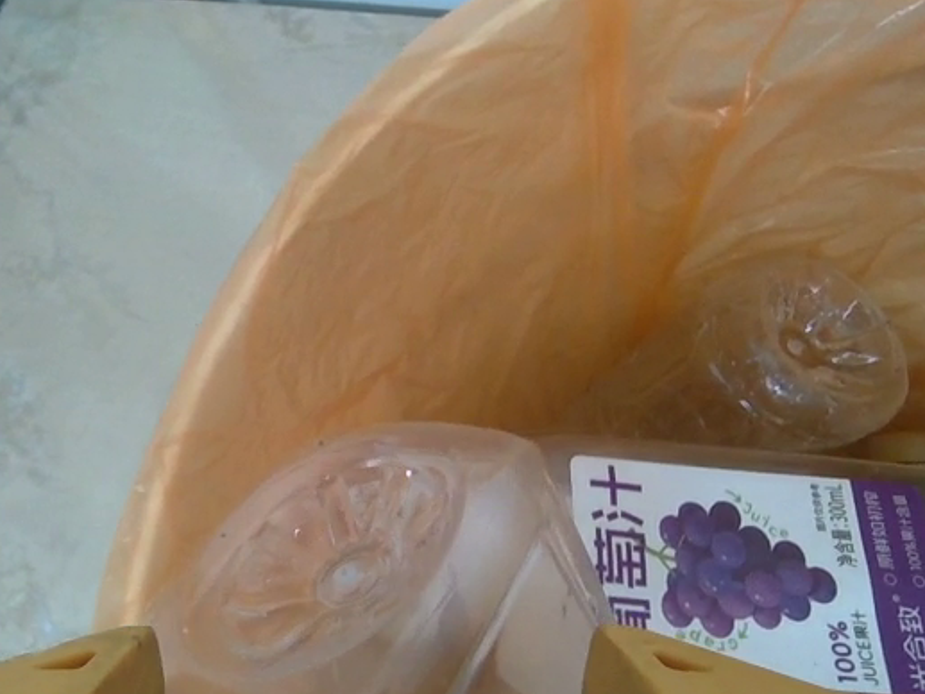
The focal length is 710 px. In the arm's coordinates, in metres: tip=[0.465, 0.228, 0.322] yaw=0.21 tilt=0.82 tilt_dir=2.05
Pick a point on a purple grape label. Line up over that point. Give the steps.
Purple grape label: pixel (741, 571)
Where the gripper would land: (538, 643)
Error right in the image ≈ 0.063 m
Error up in the image ≈ 0.018 m
Image right, in the arm's axes = (cos(yaw), sin(yaw)) = (cos(0.21), sin(0.21)) = (0.978, 0.208)
Image up, in the arm's axes = (-sin(yaw), cos(yaw)) = (-0.208, 0.978)
Move = error right × image right + error up × image up = 0.063 × (0.978, 0.208) + 0.018 × (-0.208, 0.978) = (0.058, 0.031) m
Target = tip + move = (0.465, 0.228) + (0.058, 0.031) = (0.523, 0.259) m
Length of the move = √(0.058² + 0.031²) = 0.066 m
Lined up to begin with (within 0.02 m)? 0.066 ≥ 0.02, so no
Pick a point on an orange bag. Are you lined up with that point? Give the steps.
Orange bag: pixel (392, 249)
Where the gripper would land: (538, 643)
Error right in the image ≈ -0.006 m
Error up in the image ≈ 0.079 m
Image right, in the arm's axes = (cos(yaw), sin(yaw)) = (cos(0.21), sin(0.21)) = (0.978, 0.208)
Image up, in the arm's axes = (-sin(yaw), cos(yaw)) = (-0.208, 0.978)
Move = error right × image right + error up × image up = -0.006 × (0.978, 0.208) + 0.079 × (-0.208, 0.978) = (-0.022, 0.076) m
Target = tip + move = (0.465, 0.228) + (-0.022, 0.076) = (0.443, 0.304) m
Length of the move = √((-0.022)² + 0.076²) = 0.079 m
Lined up (within 0.02 m)? 0.079 ≥ 0.02, so no
